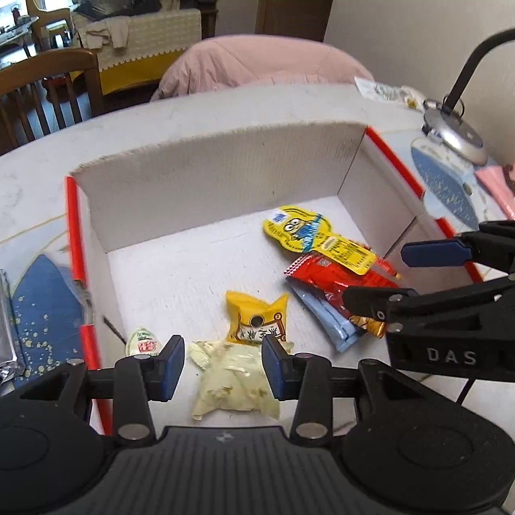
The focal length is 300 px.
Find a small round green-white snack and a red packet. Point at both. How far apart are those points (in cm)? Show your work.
Small round green-white snack: at (144, 344), depth ≈ 22.9 cm
Red packet: at (340, 279), depth ≈ 23.4 cm
Difference across the image ≈ 16.6 cm
Depth difference = 23.4 − 22.9 = 0.5 cm
Total distance = √(difference across the image² + depth difference²) = √(16.6² + 0.5²) = 16.6 cm
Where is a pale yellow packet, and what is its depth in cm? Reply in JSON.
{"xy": [230, 384], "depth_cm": 20.0}
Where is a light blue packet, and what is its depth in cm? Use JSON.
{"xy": [328, 319], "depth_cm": 24.4}
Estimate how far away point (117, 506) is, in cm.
3.8
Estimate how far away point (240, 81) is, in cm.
58.5
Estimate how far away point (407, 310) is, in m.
0.115
